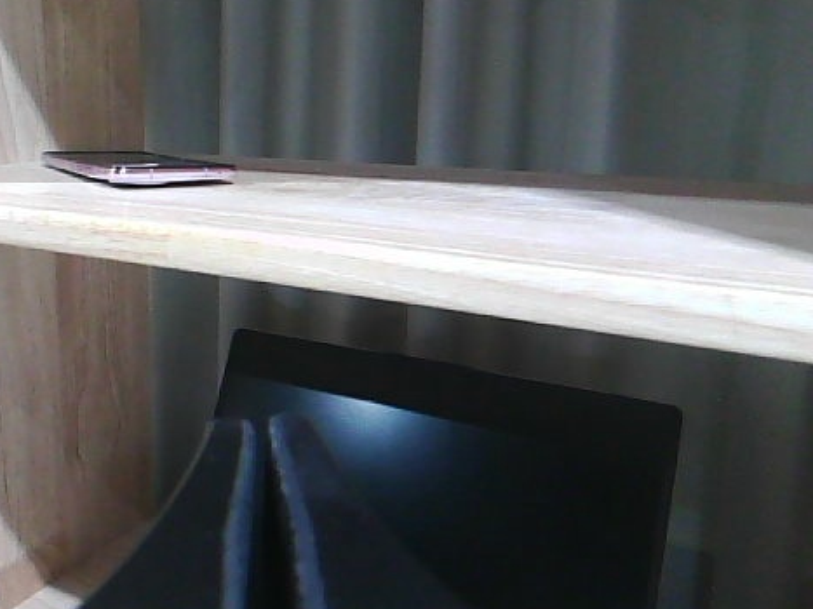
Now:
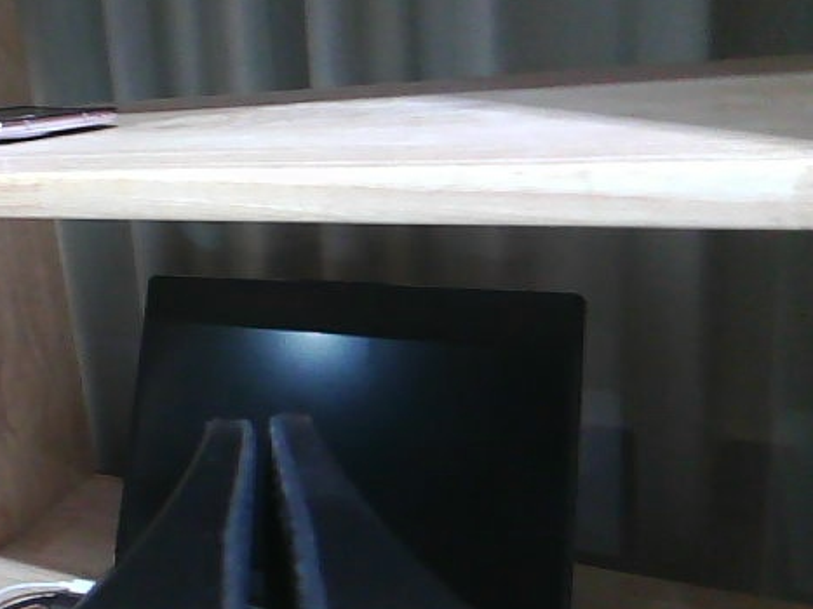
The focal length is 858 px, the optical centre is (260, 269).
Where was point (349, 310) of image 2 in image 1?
[433, 390]
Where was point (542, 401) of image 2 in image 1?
[627, 511]
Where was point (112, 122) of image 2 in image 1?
[229, 179]
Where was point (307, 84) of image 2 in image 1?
[413, 160]
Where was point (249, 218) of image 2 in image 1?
[372, 295]
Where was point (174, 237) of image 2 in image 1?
[261, 295]
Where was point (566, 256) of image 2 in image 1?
[662, 364]
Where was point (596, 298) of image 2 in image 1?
[689, 411]
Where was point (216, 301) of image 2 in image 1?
[299, 363]
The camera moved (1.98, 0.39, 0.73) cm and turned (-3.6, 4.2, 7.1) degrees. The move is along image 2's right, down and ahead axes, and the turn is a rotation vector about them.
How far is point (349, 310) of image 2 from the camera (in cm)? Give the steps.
Match in image 1: (433, 390)
Lens distortion: small
Corrected for the turn = (433, 390) rotated by (3.6, -4.2, -7.1) degrees = (378, 316)
Parallax in x = 378 - 349 = 29 px
Pixels from centre = 378 - 260 = 118 px
Depth = (focal length * move right - pixels from centre * move ahead) / parallax = (858 * 1.98 - 118 * 0.73) / 29 = (1698.84 - 86.14) / 29 = 1612.7 / 29 = 55.6 cm
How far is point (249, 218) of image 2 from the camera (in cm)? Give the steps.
Match in image 1: (372, 295)
Lens distortion: small
Corrected for the turn = (372, 295) rotated by (3.6, -4.2, -7.1) degrees = (308, 231)
Parallax in x = 308 - 249 = 59 px
Pixels from centre = 308 - 260 = 48 px
Depth = (focal length * move right - pixels from centre * move ahead) / parallax = (858 * 1.98 - 48 * 0.73) / 59 = (1698.84 - 35.04) / 59 = 1663.8 / 59 = 28.2 cm
